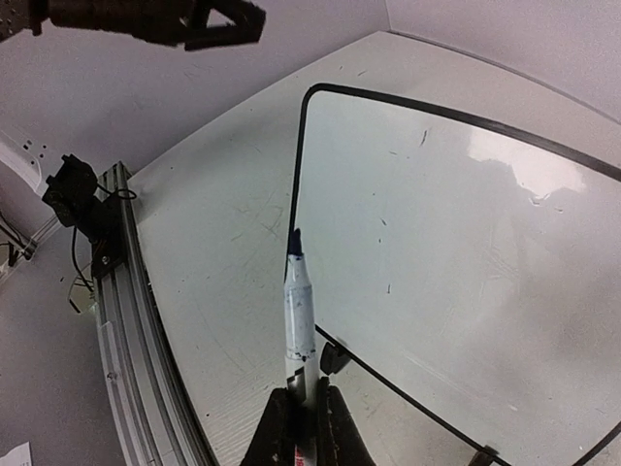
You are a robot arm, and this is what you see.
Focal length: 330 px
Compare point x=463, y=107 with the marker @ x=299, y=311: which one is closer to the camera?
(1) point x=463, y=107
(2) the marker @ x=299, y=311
2
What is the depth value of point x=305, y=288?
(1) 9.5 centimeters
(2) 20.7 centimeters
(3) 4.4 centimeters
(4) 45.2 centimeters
1
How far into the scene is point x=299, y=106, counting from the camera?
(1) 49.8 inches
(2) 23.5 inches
2
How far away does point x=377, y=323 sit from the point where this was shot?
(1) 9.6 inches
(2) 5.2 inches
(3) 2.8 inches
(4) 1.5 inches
1
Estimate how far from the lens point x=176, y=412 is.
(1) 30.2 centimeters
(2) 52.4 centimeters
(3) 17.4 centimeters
1
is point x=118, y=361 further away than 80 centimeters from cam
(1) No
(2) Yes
1
